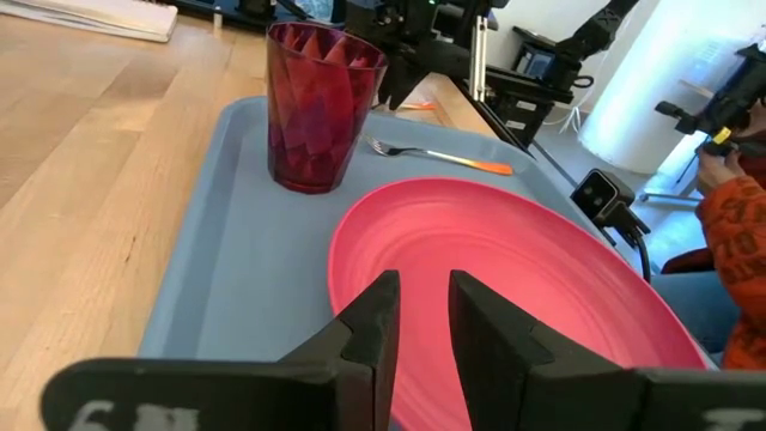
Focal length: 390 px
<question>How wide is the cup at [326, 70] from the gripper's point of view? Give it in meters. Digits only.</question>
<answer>0.078</answer>
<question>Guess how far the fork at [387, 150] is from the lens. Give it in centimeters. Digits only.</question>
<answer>43.1</answer>
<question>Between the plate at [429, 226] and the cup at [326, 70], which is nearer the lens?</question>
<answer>cup</answer>
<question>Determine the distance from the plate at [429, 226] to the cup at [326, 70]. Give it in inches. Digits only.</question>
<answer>5.6</answer>
